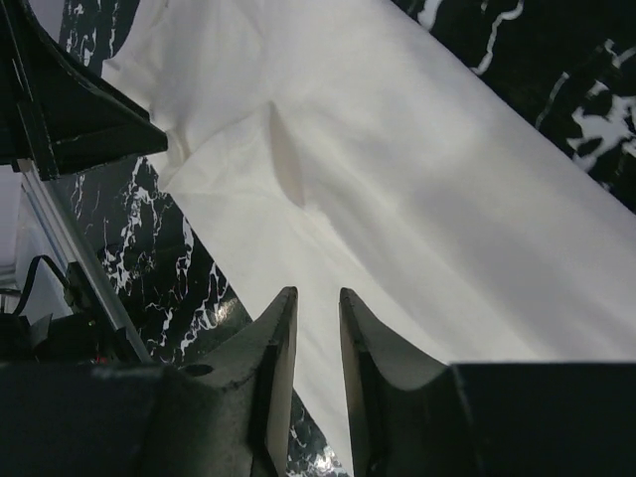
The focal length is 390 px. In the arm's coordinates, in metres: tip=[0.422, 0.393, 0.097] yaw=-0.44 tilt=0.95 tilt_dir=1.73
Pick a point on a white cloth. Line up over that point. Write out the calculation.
White cloth: at (341, 156)
Where the gripper would land: (410, 262)
Error right in the picture ~ -0.044 m
Error up in the picture ~ 0.058 m
Picture right, in the arm's axes = (cos(yaw), sin(yaw)) = (cos(-0.44), sin(-0.44)) = (0.905, -0.426)
Picture up, in the arm's axes = (-sin(yaw), cos(yaw)) = (0.426, 0.905)
Move = error right * picture right + error up * picture up = -0.044 * (0.905, -0.426) + 0.058 * (0.426, 0.905) = (-0.015, 0.071) m
Goal = tip + move = (0.422, 0.393) + (-0.015, 0.071) = (0.407, 0.464) m
Length of the move = sqrt((-0.015)**2 + 0.071**2) = 0.073 m
Lined up before moving (within 0.02 m)? 0.073 >= 0.02, so no
